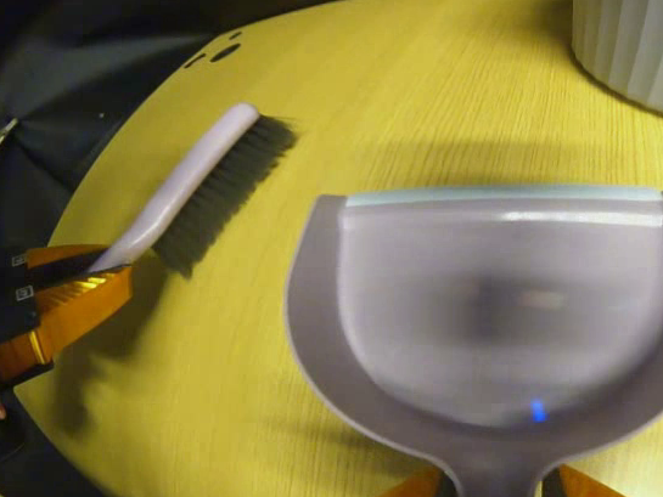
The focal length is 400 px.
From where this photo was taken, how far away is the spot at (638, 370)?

11.4 centimetres

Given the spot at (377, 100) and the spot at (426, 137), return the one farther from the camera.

The spot at (377, 100)

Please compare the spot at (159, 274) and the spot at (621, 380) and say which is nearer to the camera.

The spot at (621, 380)

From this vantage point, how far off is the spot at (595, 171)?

19.6 centimetres

